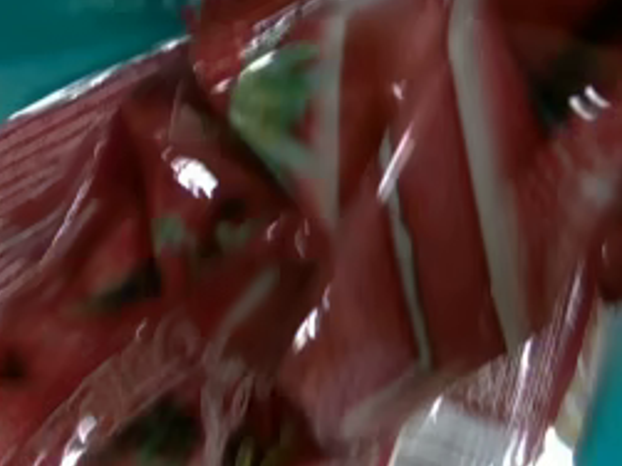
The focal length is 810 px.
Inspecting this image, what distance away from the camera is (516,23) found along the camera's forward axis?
6.7cm

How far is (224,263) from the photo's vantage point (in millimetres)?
89

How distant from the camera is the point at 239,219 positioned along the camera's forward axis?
8.7 centimetres

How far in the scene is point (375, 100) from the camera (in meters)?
0.073

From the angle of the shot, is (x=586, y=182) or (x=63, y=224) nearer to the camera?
(x=586, y=182)

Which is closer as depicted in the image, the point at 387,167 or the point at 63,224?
the point at 387,167

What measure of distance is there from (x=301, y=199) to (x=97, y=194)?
0.088 feet

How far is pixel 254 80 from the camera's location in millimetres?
78

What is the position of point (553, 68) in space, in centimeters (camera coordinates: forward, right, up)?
(6.7, 1.9, 1.3)

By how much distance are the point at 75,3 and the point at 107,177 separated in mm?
24

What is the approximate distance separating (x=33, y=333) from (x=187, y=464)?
0.084ft

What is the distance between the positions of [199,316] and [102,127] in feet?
0.080

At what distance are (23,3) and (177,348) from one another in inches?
1.84

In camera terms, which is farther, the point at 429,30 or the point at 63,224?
the point at 63,224

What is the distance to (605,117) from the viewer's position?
0.214 feet

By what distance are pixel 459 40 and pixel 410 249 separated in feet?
0.062

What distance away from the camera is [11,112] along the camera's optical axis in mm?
105

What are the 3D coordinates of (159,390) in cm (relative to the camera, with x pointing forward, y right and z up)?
(9.8, -1.9, -2.0)

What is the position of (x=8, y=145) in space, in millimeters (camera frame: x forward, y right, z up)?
(100, -39, 11)

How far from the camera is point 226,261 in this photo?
8.9 centimetres

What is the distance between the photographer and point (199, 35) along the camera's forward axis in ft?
0.255
